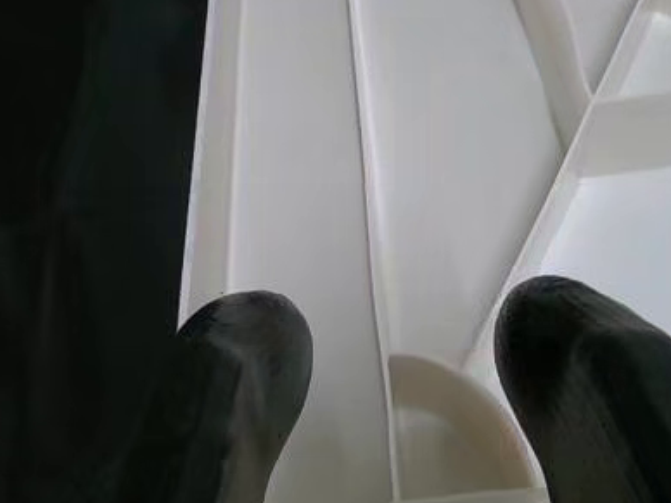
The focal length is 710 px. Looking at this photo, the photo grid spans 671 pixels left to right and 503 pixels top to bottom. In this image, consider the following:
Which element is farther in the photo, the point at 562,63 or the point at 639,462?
the point at 562,63

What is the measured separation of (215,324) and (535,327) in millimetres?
40

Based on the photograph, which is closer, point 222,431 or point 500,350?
point 222,431

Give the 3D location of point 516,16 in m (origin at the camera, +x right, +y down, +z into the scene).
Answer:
(0.053, -0.069, 0.208)

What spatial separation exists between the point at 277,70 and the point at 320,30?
2.0cm

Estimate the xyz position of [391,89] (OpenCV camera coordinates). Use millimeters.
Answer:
(16, -45, 197)

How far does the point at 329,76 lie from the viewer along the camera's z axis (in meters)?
0.202

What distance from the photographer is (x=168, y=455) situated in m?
0.061

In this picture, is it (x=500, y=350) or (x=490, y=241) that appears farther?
(x=490, y=241)

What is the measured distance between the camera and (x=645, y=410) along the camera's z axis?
65 mm

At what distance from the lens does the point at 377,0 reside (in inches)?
8.62

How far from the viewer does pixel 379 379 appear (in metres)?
0.137

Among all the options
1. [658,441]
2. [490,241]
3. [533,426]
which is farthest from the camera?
[490,241]

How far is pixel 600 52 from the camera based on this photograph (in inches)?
7.62

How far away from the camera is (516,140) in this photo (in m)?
0.179

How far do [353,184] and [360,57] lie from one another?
4.7cm

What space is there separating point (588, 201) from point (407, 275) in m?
0.048

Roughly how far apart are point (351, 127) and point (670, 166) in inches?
3.15

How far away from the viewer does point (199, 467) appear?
0.061m

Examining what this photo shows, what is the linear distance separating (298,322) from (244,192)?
0.289ft

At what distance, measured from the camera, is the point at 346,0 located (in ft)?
0.722

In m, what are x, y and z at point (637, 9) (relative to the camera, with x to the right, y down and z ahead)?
(0.083, -0.067, 0.194)

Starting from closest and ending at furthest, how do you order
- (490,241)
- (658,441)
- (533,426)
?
(658,441) < (533,426) < (490,241)
